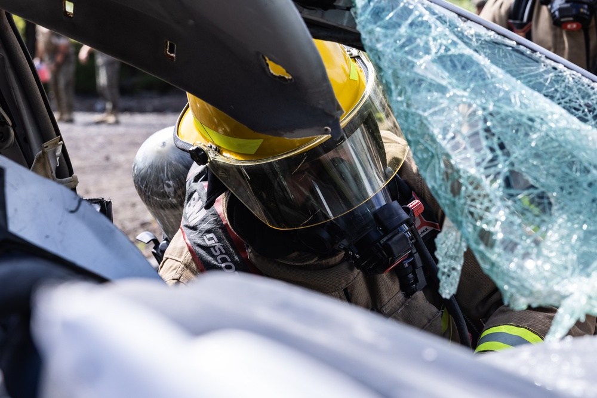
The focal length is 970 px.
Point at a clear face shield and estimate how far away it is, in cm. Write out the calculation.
Location: (322, 169)
Endpoints: (242, 201), (403, 137)
Span in the image = √((403 - 242)² + (201 - 137)²) = 173 px
True span ≈ 24.3 cm
Distance = focal length · true span / span in the image = 970 · 24.3 / 173 = 136.2 cm
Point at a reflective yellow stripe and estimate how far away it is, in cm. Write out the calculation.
Location: (230, 140)
Endpoints: (194, 125), (257, 150)
Span in the image = √((257 - 194)² + (150 - 125)²) = 68 px
True span ≈ 9.5 cm
Distance = focal length · true span / span in the image = 970 · 9.5 / 68 = 135.5 cm
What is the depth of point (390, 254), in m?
1.312
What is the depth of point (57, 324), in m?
0.814
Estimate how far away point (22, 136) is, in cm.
139.8
